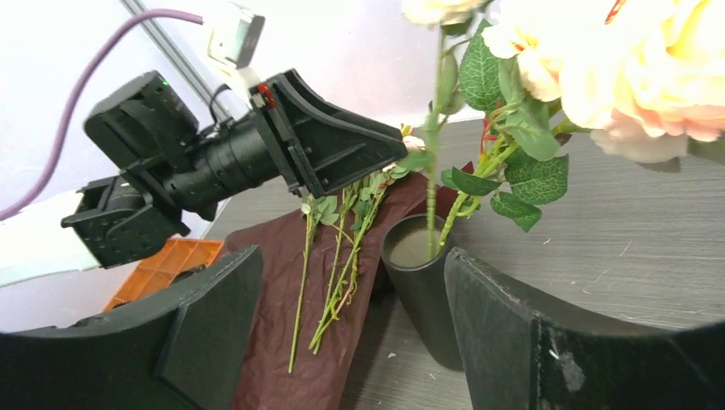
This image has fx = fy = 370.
Q: Say whether the vase at (414, 269) is less than 400 millimetres from the pincer tips.
A: Yes.
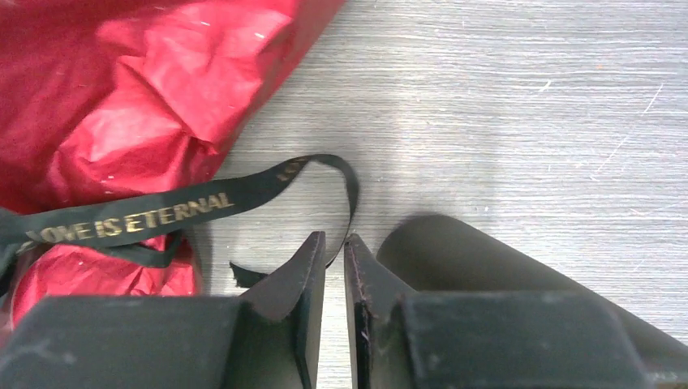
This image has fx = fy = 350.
Q: Say whether the black ribbon is less than 70 millimetres from the pincer tips.
A: No.
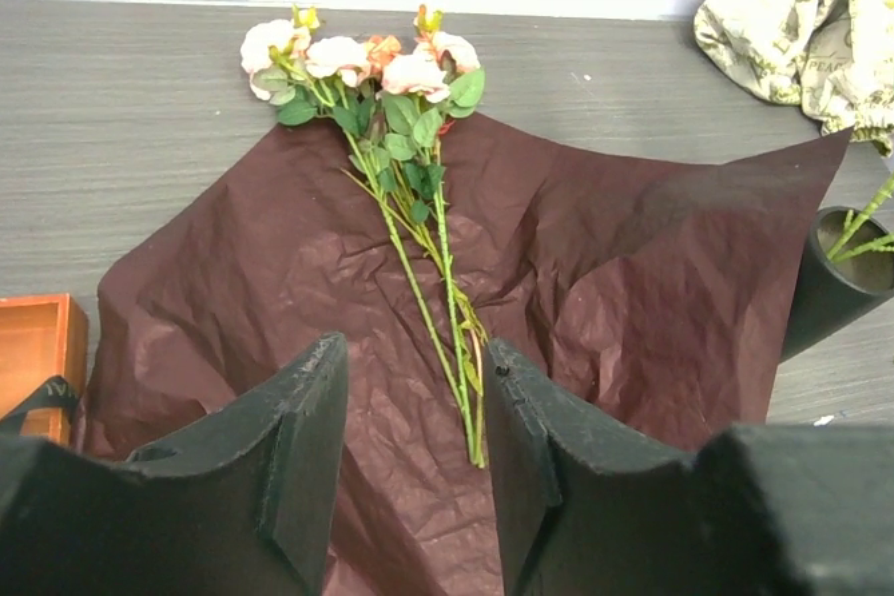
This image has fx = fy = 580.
Q: Say whether the dark red wrapping paper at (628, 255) is less than 680 millimetres from the pincer tips.
A: Yes.
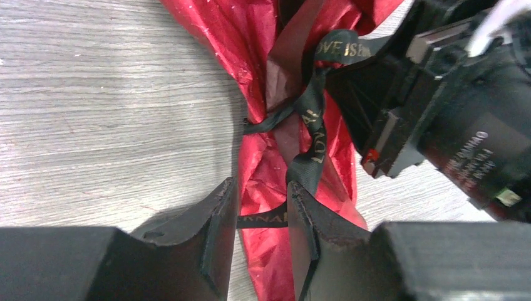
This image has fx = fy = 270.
Q: Say whether the dark red wrapping paper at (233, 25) is less than 60 millimetres from the pincer tips.
A: No.
